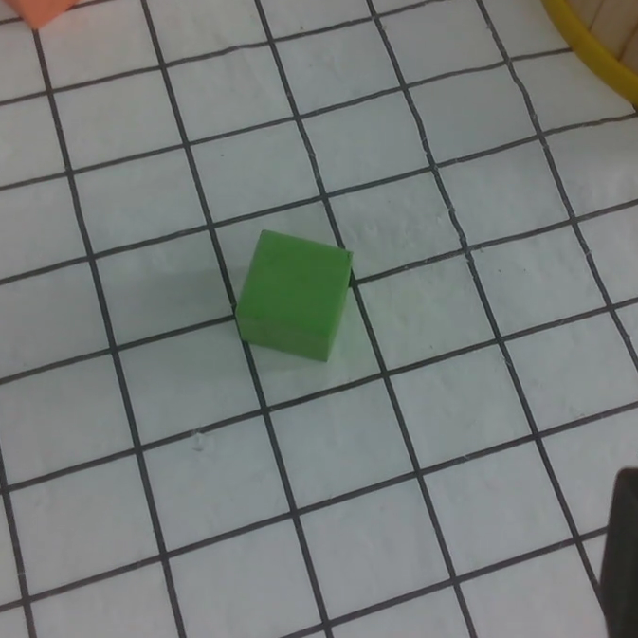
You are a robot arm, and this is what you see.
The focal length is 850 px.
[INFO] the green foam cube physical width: 36 mm
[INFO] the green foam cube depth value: 304 mm
